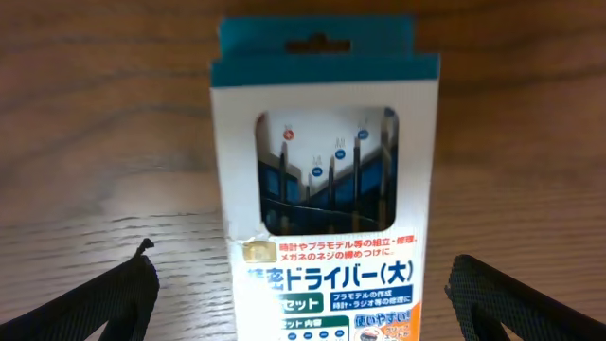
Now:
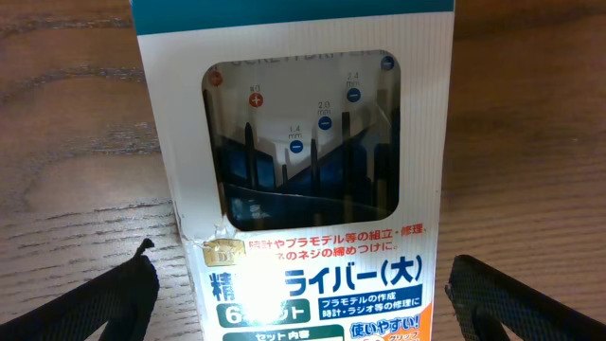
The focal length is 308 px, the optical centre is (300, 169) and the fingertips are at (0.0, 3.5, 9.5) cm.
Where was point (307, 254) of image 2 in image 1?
[324, 256]
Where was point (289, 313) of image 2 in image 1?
[306, 303]
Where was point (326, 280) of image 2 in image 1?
[337, 278]
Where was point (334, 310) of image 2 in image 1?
[342, 303]
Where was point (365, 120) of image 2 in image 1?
[372, 153]
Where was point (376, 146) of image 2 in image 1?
[379, 174]
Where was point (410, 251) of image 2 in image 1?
[404, 257]
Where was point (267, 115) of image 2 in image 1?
[296, 146]
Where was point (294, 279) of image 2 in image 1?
[312, 276]
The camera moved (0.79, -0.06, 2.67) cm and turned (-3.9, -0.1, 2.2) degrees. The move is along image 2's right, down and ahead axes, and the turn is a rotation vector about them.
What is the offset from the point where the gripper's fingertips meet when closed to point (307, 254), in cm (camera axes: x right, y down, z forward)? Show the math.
Same point in image 1: (324, 256)
Lens distortion: small
Without the rotation = (324, 256) rotated by (3.9, 0.1, -2.2) degrees = (327, 233)
Shift in y = 233 - 254 = -21 px
Pixels from centre = 233 - 169 = 64 px
Depth = (focal length · move down - pixels from centre · move ahead) / shift = (308 · (-0.06) - 64 · 2.67) / (-21) = (-18.48 - 170.88) / (-21) = -189.36 / (-21) = 9.0 cm
Right of the camera = (x - centre x) · depth / focal length = (307 - 300) · 9.0 / 308 = 0.2 cm
Down from the camera = (y - centre y) · depth / focal length = (254 - 169) · 9.0 / 308 = 2.5 cm
Offset = (right, down, depth) - fingertips = (0.2, 2.5, 9.0) - (0.0, 3.5, 9.5) = (0.2, -1.0, -0.5) cm
If I closed now, would that point be between the fingertips? maybe
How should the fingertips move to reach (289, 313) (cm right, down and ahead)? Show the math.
Same point in image 1: (306, 303)
Lens distortion: small
Without the rotation = (306, 303) rotated by (3.9, 0.1, -2.2) degrees = (311, 278)
Shift in y = 278 - 313 = -35 px
Pixels from centre = 278 - 169 = 109 px
Depth = (focal length · move down - pixels from centre · move ahead) / shift = (308 · (-0.06) - 109 · 2.67) / (-35) = (-18.48 - 291.03) / (-35) = -309.51 / (-35) = 8.8 cm
Right of the camera = (x - centre x) · depth / focal length = (289 - 300) · 8.8 / 308 = -0.3 cm
Down from the camera = (y - centre y) · depth / focal length = (313 - 169) · 8.8 / 308 = 4.1 cm
Offset = (right, down, depth) - fingertips = (-0.3, 4.1, 8.8) - (0.0, 3.5, 9.5) = (-0.3, 0.6, -0.7) cm
If I closed now, would that point be between the fingertips? yes
